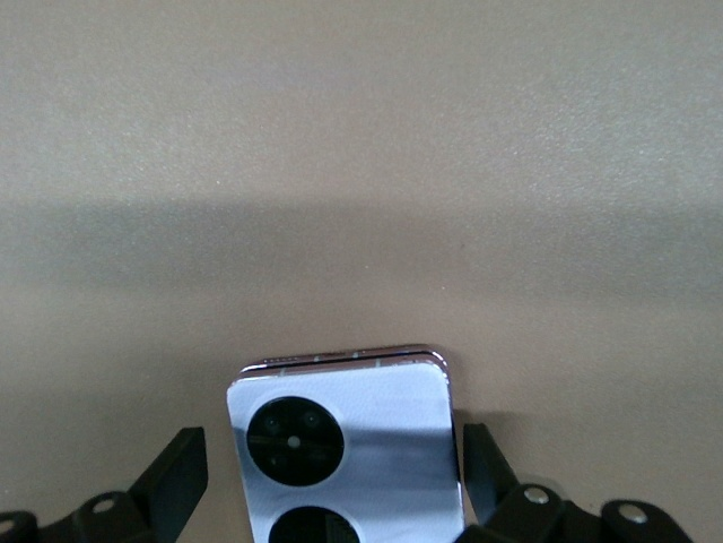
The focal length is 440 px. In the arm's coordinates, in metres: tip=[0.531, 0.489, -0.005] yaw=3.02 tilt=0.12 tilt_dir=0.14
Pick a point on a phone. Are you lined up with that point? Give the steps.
Phone: at (345, 442)
Spot straight below the gripper: (335, 432)
Gap right in the picture ≈ 0.007 m
Gap up in the picture ≈ 0.008 m, ignoring height (the point only appears below the landing spot because of the viewpoint)
Picture right, in the arm's axes = (cos(yaw), sin(yaw)) = (cos(3.02), sin(3.02)) = (-0.993, 0.121)
Picture up, in the arm's axes = (-sin(yaw), cos(yaw)) = (-0.121, -0.993)
Move = gap right × picture right + gap up × picture up = 0.007 × (-0.993, 0.121) + 0.008 × (-0.121, -0.993) = (-0.008, -0.007) m
Goal = tip + move = (0.531, 0.489) + (-0.008, -0.007) = (0.523, 0.482) m
Length of the move = √((-0.008)² + (-0.007)²) = 0.011 m
Lined up (within 0.02 m)? 0.011 < 0.02, so yes
